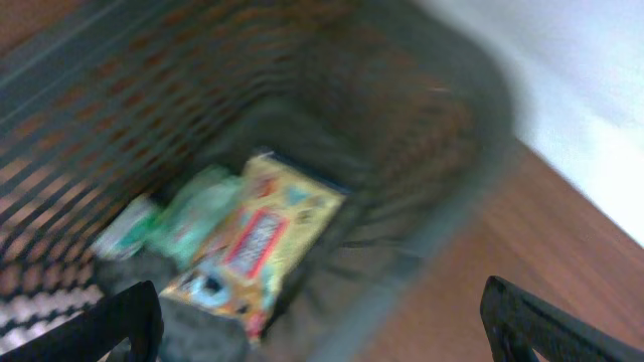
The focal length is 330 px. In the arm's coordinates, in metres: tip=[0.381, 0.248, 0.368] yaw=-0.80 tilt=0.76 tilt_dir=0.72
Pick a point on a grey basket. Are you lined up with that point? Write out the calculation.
Grey basket: at (162, 84)
Where the gripper would land if lowered straight down: (308, 288)
Gap right in the picture ≈ -0.151 m
Gap up in the picture ≈ 0.192 m
Picture right, in the arm's axes = (cos(yaw), sin(yaw)) = (cos(-0.80), sin(-0.80)) = (0.697, -0.717)
Picture up, in the arm's axes = (-sin(yaw), cos(yaw)) = (0.717, 0.697)
Move = gap right · picture right + gap up · picture up = -0.151 · (0.697, -0.717) + 0.192 · (0.717, 0.697) = (0.032, 0.242) m
Goal = tip + move = (0.381, 0.248) + (0.032, 0.242) = (0.413, 0.490) m
Distance to move = √(0.032² + 0.242²) = 0.244 m
Lined up (within 0.02 m)? 0.244 ≥ 0.02, so no
